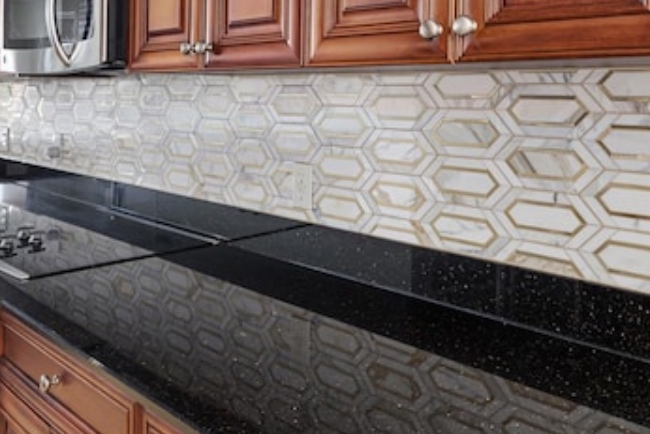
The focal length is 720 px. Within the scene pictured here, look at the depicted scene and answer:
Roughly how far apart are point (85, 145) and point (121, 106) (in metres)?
0.29

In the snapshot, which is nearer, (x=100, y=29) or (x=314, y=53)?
(x=314, y=53)

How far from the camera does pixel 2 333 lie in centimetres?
143

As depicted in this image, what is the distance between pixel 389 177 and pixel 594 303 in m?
0.47

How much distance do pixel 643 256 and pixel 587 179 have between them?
0.15m

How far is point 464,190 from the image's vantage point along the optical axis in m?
1.40

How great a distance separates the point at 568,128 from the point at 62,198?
74.1 inches

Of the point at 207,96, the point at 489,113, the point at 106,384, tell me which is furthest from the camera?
the point at 207,96

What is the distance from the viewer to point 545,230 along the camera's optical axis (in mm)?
1294

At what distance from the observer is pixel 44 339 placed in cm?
127

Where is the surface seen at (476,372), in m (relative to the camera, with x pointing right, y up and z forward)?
(0.22, -0.23, 1.13)

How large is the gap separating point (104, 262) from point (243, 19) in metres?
0.69

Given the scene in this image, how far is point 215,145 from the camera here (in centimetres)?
193

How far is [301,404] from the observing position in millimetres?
966

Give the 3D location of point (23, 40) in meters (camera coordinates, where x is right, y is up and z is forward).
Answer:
(-0.91, 0.54, 2.06)

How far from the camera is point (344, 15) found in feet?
3.89

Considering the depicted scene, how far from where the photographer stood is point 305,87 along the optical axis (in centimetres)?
168

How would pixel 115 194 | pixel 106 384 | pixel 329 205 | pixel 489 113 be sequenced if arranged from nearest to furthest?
pixel 106 384 → pixel 489 113 → pixel 329 205 → pixel 115 194

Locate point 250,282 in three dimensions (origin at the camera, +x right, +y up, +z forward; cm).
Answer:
(-17, -14, 158)

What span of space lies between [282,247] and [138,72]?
56 centimetres

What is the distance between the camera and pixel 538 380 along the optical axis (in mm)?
1112

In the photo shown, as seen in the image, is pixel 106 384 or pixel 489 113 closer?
pixel 106 384

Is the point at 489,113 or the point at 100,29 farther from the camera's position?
the point at 100,29
